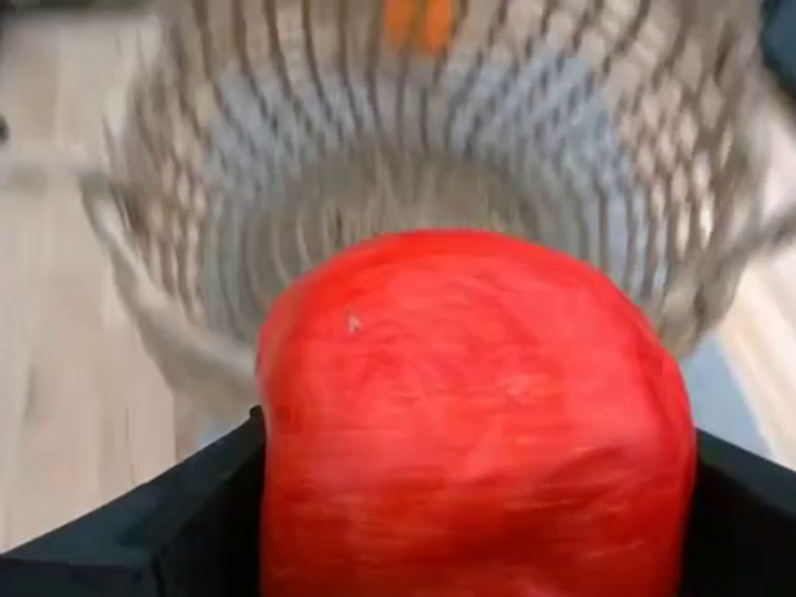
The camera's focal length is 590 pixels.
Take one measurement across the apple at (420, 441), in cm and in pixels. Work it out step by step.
True size ≈ 5.9 cm
Edge pixels: (266, 441), (695, 441)
Size in the image = 695 − 266 = 429 px
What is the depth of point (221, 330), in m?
0.386
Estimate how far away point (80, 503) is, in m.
0.338
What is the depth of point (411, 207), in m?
0.451
